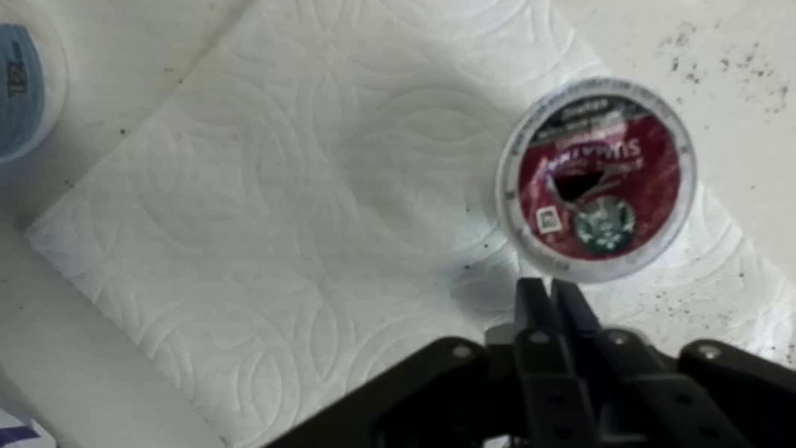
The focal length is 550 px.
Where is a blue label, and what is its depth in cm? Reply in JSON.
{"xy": [15, 105], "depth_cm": 15.7}
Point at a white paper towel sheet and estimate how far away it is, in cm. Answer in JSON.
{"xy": [277, 237], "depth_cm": 18.5}
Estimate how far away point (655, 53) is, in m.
0.177
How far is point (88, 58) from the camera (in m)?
0.179
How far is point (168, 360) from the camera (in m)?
0.192
